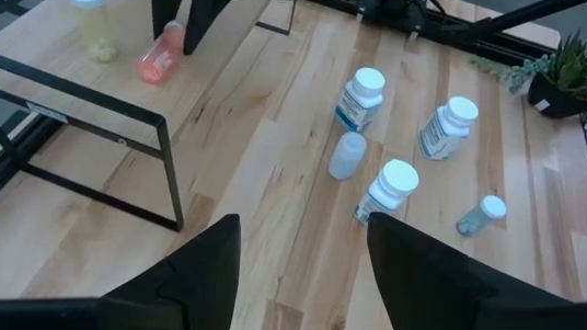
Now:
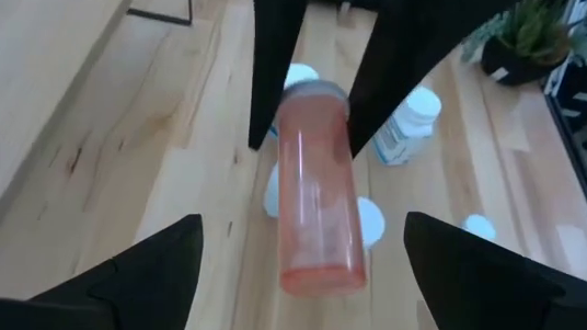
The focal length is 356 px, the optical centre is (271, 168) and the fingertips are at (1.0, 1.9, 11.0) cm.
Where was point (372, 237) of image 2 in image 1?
[408, 187]
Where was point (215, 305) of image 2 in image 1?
[285, 223]
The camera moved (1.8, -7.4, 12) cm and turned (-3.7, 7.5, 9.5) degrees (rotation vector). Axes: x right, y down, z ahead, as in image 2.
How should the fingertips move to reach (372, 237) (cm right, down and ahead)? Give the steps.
Same point in image 1: (408, 187)
Lens distortion: small
With the camera's turn undone = (408, 187) rotated by (3.7, -7.5, -9.5) degrees = (356, 146)
Disparity in y = 146 - 237 = -91 px
Pixels from centre = 146 - 168 = -22 px
Depth = (focal length × move down - pixels from centre × move ahead) / disparity = (356 × (-7.4) - (-22) × 12) / (-91) = (-2634.4 - (-264)) / (-91) = -2370.4 / (-91) = 26.0 cm
Right of the camera = (x - centre x) × depth / focal length = (372 - 271) × 26.0 / 356 = 7.4 cm
Down from the camera = (y - centre y) × depth / focal length = (237 - 168) × 26.0 / 356 = 5.0 cm
From the fingertips = (right, down, depth) - fingertips = (7.4, 5.0, 26.0) - (1.0, 1.9, 11.0) = (6.4, 3.1, 15.0) cm
Between the fingers? no
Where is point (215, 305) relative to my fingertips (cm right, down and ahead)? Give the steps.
Same point in image 1: (285, 223)
Lens distortion: small
With the camera's turn undone = (285, 223) rotated by (3.7, -7.5, -9.5) degrees = (246, 201)
Disparity in y = 201 - 305 = -104 px
Pixels from centre = 201 - 168 = 33 px
Depth = (focal length × move down - pixels from centre × move ahead) / disparity = (356 × (-7.4) - 33 × 12) / (-104) = (-2634.4 - 396) / (-104) = -3030.4 / (-104) = 29.1 cm
Right of the camera = (x - centre x) × depth / focal length = (215 - 271) × 29.1 / 356 = -4.6 cm
Down from the camera = (y - centre y) × depth / focal length = (305 - 168) × 29.1 / 356 = 11.2 cm
From the fingertips = (right, down, depth) - fingertips = (-4.6, 11.2, 29.1) - (1.0, 1.9, 11.0) = (-5.6, 9.3, 18.1) cm
Between the fingers? no
